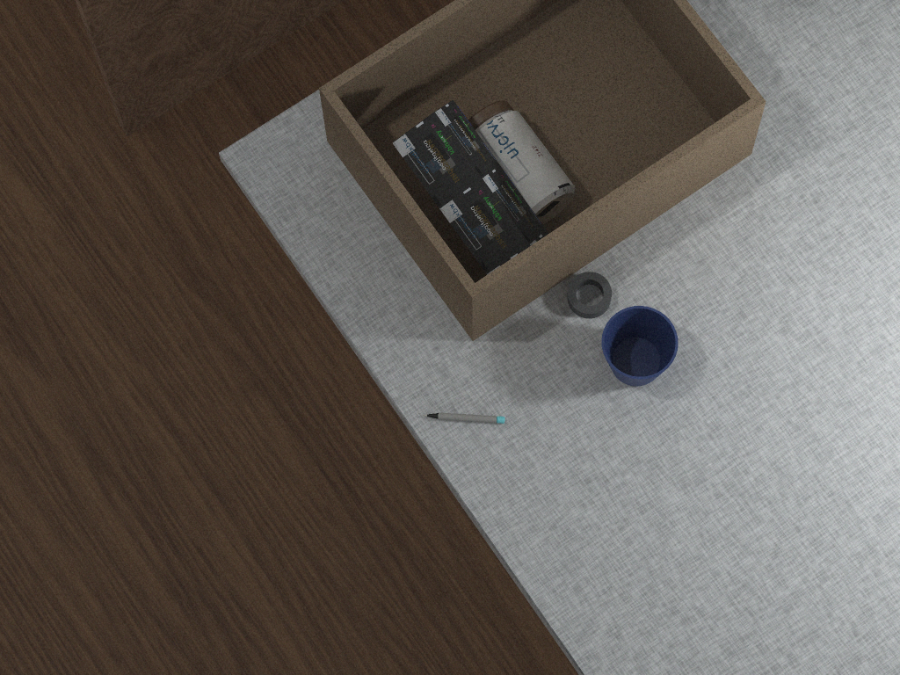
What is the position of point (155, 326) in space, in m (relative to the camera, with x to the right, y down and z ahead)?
(-0.421, -0.016, 3.883)

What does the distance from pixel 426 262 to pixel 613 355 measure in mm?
242

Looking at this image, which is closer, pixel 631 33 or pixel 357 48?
pixel 631 33

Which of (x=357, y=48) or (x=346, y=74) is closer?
(x=346, y=74)

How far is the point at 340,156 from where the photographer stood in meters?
3.191

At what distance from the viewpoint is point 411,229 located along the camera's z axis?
3.058 m

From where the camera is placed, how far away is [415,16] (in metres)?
4.013

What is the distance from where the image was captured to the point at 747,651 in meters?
3.033

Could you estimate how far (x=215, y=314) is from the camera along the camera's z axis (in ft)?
12.754

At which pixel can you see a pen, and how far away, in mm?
(467,417), 3105 mm

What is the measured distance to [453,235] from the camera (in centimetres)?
317.2

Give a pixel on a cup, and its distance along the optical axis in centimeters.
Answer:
(639, 344), 313.1 centimeters

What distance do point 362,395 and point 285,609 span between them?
324 millimetres

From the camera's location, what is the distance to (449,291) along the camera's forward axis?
3.078 meters

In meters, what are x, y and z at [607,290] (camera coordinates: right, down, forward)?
(0.182, -0.054, 3.134)

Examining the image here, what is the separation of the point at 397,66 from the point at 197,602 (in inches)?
39.06

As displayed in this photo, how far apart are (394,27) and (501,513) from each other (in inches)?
45.07

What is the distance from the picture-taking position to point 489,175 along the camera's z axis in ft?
10.033
